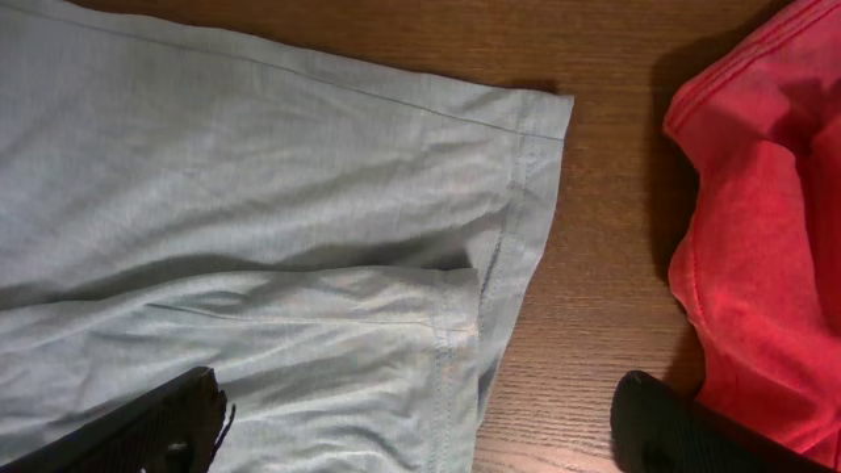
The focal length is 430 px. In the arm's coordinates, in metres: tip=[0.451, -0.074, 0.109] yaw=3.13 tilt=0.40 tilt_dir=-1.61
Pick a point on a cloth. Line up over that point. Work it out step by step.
Cloth: at (279, 201)
Going straight down, the gripper lands at: (414, 302)
Error right in the picture: about -0.066 m
Error up in the picture: about 0.047 m
Picture right, in the arm's axes = (cos(yaw), sin(yaw)) = (cos(3.13), sin(3.13)) = (-1.000, 0.012)
Picture up, in the arm's axes = (-sin(yaw), cos(yaw)) = (-0.012, -1.000)
Move = error right * picture right + error up * picture up = -0.066 * (-1.000, 0.012) + 0.047 * (-0.012, -1.000) = (0.065, -0.048) m
Goal = tip + move = (0.451, -0.074) + (0.065, -0.048) = (0.516, -0.122) m
Length of the move = sqrt(0.065^2 + (-0.048)^2) = 0.081 m
Lined up before moving (within 0.02 m)? 0.081 >= 0.02, so no
